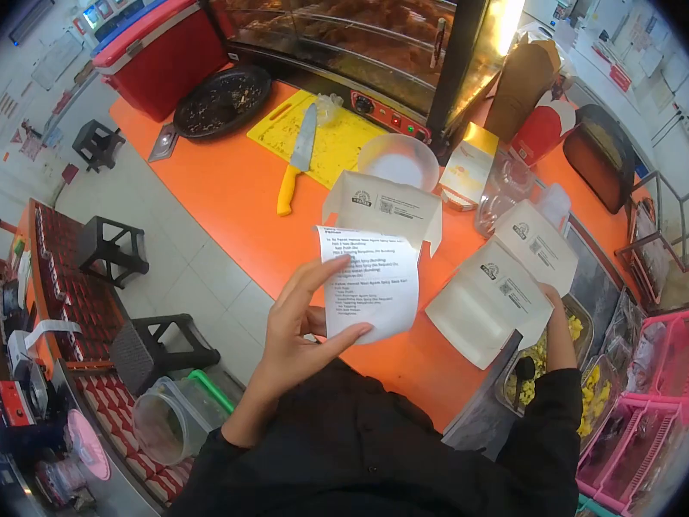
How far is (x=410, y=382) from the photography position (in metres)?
0.499

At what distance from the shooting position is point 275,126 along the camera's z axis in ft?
2.183

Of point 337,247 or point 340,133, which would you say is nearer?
point 337,247

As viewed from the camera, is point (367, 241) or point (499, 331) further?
point (499, 331)

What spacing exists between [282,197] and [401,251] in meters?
0.440

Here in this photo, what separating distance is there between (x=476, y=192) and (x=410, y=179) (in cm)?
16.1

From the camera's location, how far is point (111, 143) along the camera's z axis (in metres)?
1.675

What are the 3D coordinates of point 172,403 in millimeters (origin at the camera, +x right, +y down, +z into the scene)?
(-619, 522, 701)

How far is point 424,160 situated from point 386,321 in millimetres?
450

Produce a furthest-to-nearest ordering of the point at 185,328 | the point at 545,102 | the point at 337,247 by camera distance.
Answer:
the point at 185,328
the point at 545,102
the point at 337,247

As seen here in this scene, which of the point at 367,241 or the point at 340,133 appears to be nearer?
the point at 367,241

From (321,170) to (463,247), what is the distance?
0.558 meters

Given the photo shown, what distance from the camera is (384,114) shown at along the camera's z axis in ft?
1.923

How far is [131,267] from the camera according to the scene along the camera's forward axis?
55.21 inches

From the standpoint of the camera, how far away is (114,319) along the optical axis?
3.522ft

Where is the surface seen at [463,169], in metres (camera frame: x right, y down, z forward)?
(0.292, -0.220, 0.577)

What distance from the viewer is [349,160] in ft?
2.077

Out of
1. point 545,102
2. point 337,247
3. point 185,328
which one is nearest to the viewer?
point 337,247

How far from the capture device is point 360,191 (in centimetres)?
47.9

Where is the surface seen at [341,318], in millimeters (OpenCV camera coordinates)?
(-2, 51, 225)

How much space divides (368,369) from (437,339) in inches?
6.04

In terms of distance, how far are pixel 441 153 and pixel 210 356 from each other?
139.6 cm

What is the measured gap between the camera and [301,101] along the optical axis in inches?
27.24
